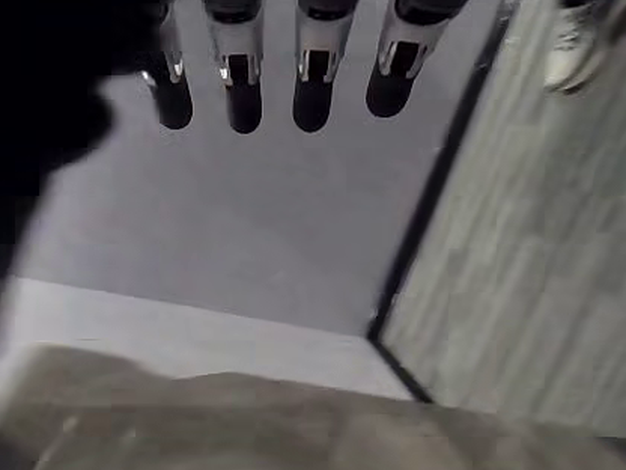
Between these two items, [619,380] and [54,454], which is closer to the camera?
[54,454]

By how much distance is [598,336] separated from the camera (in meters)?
0.893

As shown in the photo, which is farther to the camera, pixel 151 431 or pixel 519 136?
pixel 519 136

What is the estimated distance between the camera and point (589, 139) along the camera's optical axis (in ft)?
3.287

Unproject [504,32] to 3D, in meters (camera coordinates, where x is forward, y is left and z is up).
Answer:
(1.290, -0.498, 0.535)

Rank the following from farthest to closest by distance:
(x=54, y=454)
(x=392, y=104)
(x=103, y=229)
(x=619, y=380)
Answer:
(x=103, y=229) → (x=619, y=380) → (x=392, y=104) → (x=54, y=454)

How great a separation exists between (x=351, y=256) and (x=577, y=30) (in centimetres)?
71.1

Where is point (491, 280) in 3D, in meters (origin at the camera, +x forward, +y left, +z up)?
(1.178, -0.425, -0.111)

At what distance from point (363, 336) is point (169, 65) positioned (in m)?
1.285

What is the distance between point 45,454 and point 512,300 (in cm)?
111.0

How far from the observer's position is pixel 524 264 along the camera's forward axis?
1.088 metres

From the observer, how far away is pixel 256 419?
151 millimetres

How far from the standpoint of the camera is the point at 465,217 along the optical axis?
132.0 centimetres

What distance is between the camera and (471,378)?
46.04 inches

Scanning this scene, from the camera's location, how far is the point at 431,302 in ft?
4.464

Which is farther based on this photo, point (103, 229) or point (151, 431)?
point (103, 229)

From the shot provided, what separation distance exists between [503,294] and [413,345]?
0.345 meters

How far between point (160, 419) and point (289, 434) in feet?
0.139

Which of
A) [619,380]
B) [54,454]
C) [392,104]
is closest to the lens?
[54,454]

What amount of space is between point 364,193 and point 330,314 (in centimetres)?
35.6

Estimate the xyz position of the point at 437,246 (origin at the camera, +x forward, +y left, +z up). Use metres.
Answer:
(1.348, -0.344, -0.031)

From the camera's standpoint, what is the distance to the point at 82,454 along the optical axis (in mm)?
119

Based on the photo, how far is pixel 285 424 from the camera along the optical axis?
0.498 ft
